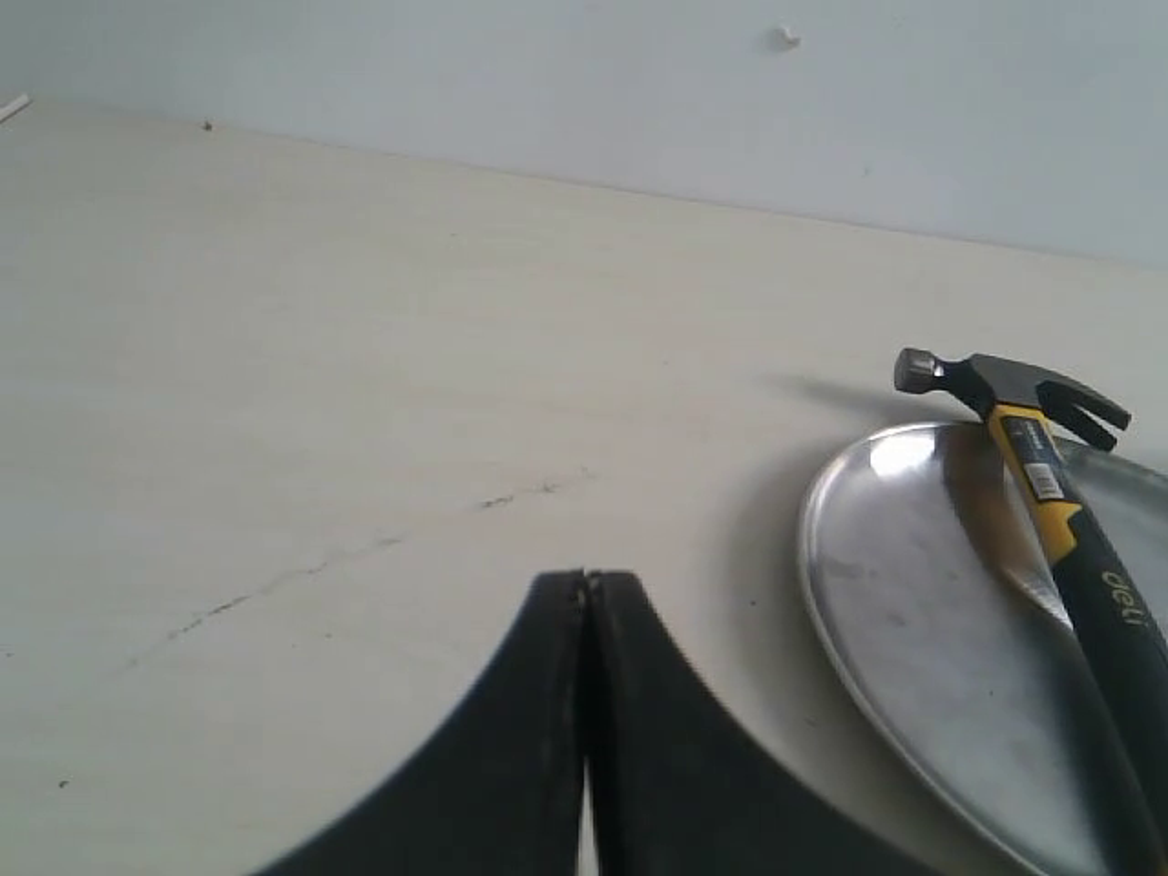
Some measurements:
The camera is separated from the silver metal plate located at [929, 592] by 37.8 centimetres.
